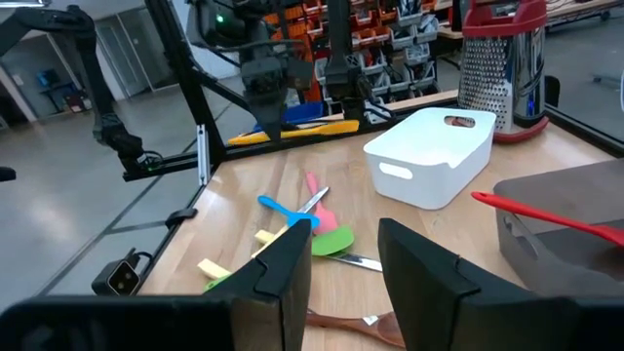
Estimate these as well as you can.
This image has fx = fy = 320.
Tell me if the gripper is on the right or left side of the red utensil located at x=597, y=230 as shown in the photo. left
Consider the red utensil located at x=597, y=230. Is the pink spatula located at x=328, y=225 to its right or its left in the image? left
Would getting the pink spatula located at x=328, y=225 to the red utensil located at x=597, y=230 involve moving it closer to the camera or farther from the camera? closer
